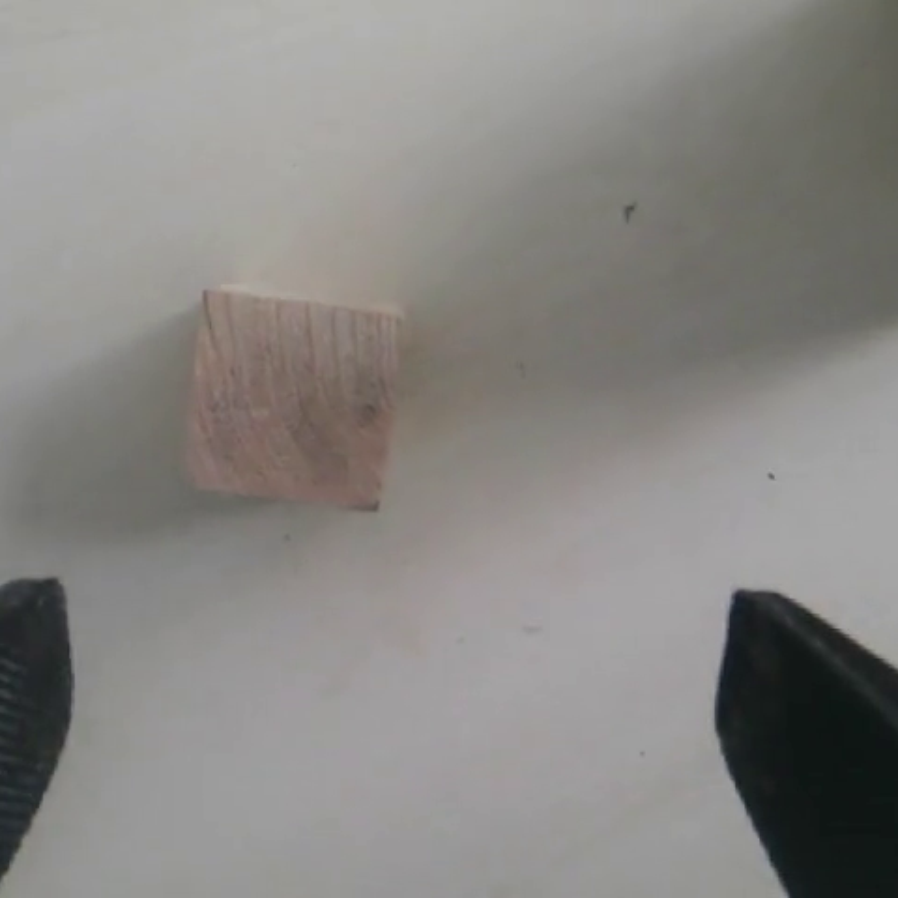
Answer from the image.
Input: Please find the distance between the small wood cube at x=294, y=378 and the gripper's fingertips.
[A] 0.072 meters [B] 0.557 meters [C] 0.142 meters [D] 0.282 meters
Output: [A]
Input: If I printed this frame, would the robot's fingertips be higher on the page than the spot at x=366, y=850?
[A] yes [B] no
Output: [A]
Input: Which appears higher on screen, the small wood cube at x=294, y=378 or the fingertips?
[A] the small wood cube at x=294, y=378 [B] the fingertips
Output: [A]
